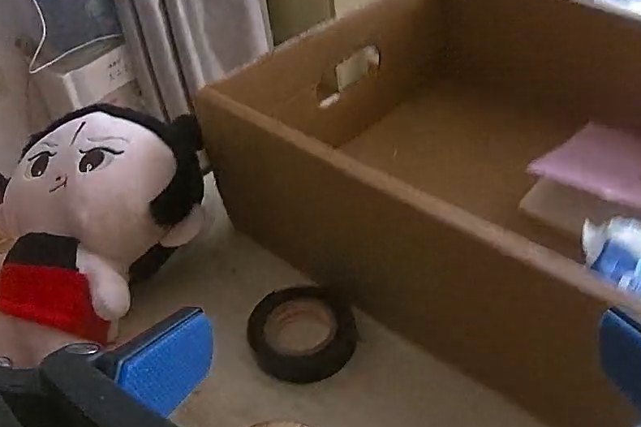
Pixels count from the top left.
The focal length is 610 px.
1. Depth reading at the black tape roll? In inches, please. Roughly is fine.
About 13 inches
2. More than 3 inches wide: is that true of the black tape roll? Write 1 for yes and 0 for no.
0
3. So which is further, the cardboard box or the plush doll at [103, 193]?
The plush doll
